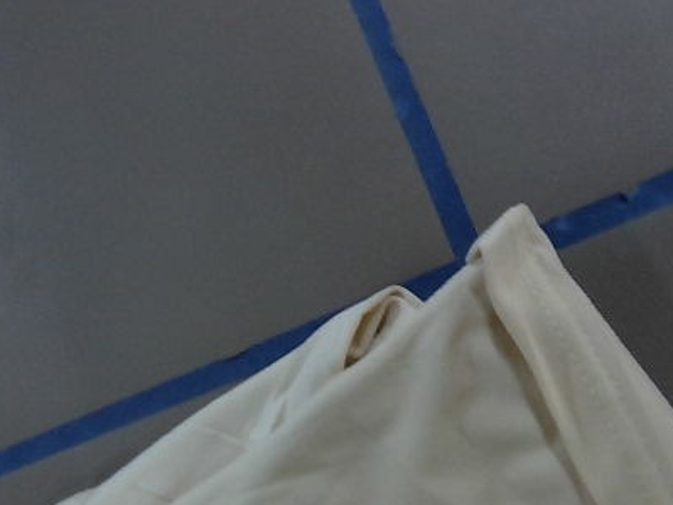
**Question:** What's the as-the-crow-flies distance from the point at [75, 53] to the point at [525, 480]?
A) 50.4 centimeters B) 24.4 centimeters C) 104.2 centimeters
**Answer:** B)

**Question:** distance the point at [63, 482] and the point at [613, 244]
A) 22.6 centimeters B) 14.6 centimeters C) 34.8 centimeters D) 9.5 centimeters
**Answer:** A)

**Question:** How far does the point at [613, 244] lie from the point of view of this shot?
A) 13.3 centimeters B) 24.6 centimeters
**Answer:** B)

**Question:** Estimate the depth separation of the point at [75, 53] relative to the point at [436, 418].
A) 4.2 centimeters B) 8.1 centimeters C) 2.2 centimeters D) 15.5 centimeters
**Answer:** B)

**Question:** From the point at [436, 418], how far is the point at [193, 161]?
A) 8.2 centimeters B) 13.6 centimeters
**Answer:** B)

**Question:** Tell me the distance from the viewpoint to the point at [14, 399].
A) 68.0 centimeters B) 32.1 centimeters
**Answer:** B)

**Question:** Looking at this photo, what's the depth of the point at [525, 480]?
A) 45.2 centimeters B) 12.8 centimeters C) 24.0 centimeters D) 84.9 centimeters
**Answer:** C)

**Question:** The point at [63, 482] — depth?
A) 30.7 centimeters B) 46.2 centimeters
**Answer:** A)

